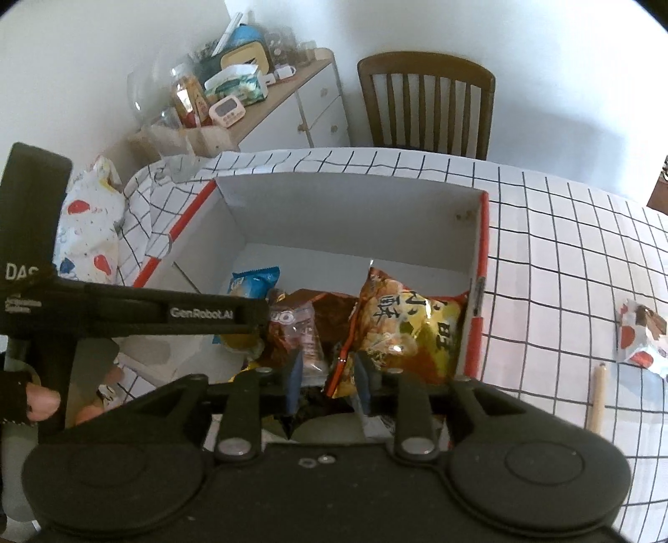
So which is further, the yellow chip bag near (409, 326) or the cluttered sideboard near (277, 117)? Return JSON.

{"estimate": "cluttered sideboard"}

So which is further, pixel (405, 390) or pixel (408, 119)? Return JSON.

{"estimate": "pixel (408, 119)"}

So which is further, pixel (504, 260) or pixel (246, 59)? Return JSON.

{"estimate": "pixel (246, 59)"}

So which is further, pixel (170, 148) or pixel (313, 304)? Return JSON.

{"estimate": "pixel (170, 148)"}

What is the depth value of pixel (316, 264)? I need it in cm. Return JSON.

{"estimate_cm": 33.7}

